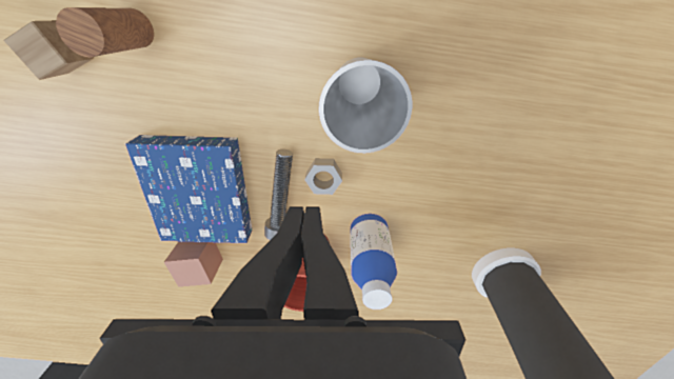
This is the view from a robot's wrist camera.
In camera coordinates, the cup at (365,105) has a depth of 12.3 inches.
The range from the camera to the bottle at (372,259) is 12.9 inches.
The camera sees the cube at (44,50) at a depth of 10.5 inches.
